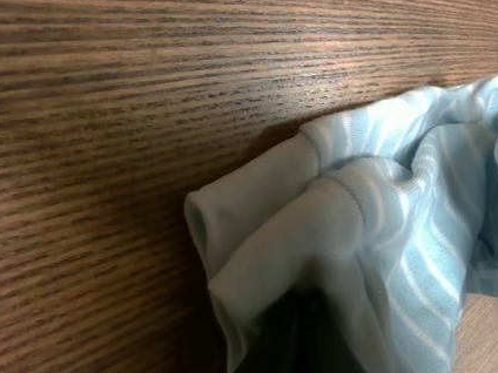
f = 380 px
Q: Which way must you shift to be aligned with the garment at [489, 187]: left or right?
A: Right.
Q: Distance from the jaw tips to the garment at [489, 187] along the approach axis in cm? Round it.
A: 5 cm.
